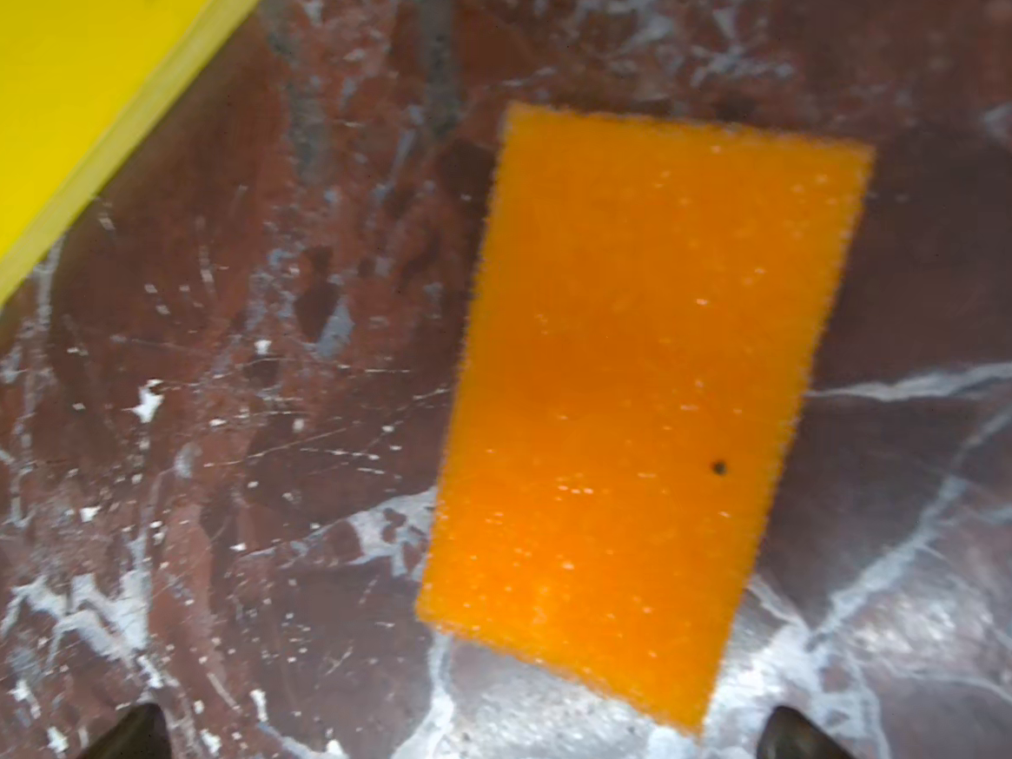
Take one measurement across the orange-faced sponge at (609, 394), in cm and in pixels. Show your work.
Real size ≈ 6.8 cm
Edge pixels: (464, 357), (789, 441)
Size in the image = √((789 - 464)² + (441 - 357)²) = 336 px
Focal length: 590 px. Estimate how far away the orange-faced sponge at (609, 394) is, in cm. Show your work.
Distance = focal length · real size / size in the image = 590 · 6.8 / 336 = 11.9 cm
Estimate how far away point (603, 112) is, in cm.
13.6
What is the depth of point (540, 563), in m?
0.13
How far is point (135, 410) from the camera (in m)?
0.20
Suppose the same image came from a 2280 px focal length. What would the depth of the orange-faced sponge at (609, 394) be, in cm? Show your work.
Distance = focal length · real size / size in the image = 2280 · 6.8 / 336 = 46.1 cm
